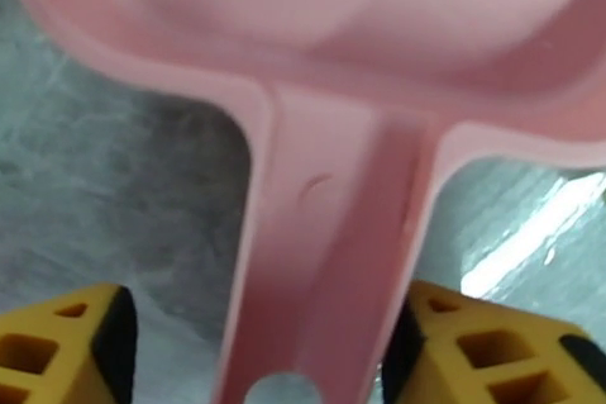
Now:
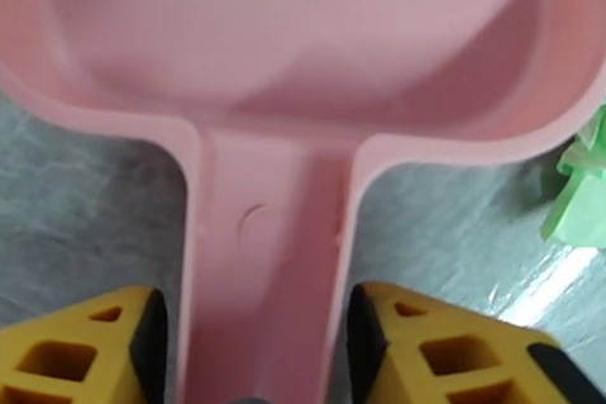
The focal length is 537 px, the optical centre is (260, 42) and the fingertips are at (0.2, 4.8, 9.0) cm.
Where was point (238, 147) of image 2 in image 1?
[305, 110]
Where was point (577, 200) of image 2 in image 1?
out of view
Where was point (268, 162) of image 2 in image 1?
[337, 129]
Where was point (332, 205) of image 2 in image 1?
[402, 184]
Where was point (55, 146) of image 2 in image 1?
[92, 96]
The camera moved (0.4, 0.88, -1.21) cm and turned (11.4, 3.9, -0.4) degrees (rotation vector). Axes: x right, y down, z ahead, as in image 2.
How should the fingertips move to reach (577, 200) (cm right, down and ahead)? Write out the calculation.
In image 1: out of view, so can't triangulate
Depth by eye ≈ 9.1 cm
Right of the camera ≈ 6.5 cm
Down from the camera ≈ 3.2 cm
From the fingertips = (right, down, depth) − fingertips = (6.5, 3.2, 9.1) − (0.2, 4.8, 9.0) = (6.3, -1.6, 0.1) cm
Between the fingers? no
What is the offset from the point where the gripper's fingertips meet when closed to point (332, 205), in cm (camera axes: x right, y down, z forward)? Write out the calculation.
In image 1: (402, 184)
Lens distortion: small
Without the rotation = (402, 184) rotated by (-11.4, -3.9, 0.4) degrees = (371, 304)
Shift in y = 304 − 205 = 99 px
Pixels from centre = 304 − 42 = 262 px
Depth = (focal length × move down − pixels from centre × move ahead) ÷ shift = (537 × 0.88 − 262 × (-1.21)) ÷ 99 = (472.56 − (-317.02)) ÷ 99 = 789.58 ÷ 99 = 8.0 cm
Right of the camera = (x − centre x) × depth ÷ focal length = (332 − 260) × 8.0 ÷ 537 = 1.1 cm
Down from the camera = (y − centre y) × depth ÷ focal length = (205 − 42) × 8.0 ÷ 537 = 2.4 cm
From the fingertips = (right, down, depth) − fingertips = (1.1, 2.4, 8.0) − (0.2, 4.8, 9.0) = (0.9, -2.4, -1.0) cm
Between the fingers? no
